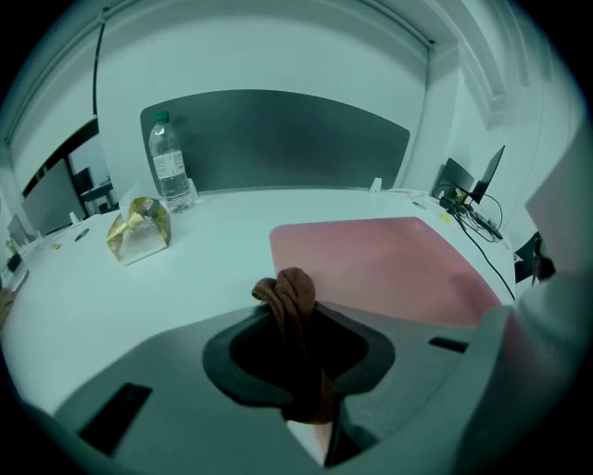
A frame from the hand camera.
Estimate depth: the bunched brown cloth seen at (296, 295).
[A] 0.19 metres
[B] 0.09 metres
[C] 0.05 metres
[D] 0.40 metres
B
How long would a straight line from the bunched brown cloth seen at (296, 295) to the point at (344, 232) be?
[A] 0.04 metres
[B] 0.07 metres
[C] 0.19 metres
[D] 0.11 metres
C
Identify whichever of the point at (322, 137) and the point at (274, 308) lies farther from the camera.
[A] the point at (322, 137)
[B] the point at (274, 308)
A
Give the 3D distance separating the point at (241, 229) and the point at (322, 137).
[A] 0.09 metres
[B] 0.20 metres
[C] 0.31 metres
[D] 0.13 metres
C
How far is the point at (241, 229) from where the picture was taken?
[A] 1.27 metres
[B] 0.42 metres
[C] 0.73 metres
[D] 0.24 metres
D
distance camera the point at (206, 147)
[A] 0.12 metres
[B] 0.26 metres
B
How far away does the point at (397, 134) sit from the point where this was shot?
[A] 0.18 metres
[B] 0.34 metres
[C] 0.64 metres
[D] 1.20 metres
B
